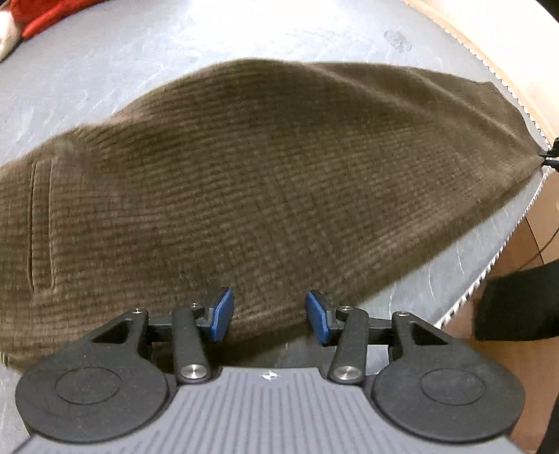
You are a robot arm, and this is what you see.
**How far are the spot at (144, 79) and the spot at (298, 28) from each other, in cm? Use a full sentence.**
The spot at (144, 79) and the spot at (298, 28) are 30.0 cm apart.

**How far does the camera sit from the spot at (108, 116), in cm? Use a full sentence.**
From where the picture was taken, the spot at (108, 116) is about 23.7 cm away.

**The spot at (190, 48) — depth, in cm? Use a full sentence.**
The range from the camera to the spot at (190, 48) is 30.8 cm.

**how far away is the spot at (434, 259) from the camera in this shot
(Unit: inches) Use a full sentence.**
The spot at (434, 259) lies at roughly 9.0 in from the camera.

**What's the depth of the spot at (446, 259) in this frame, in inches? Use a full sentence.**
The distance from the camera to the spot at (446, 259) is 9.1 in.

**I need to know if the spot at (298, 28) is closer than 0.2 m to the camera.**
No.

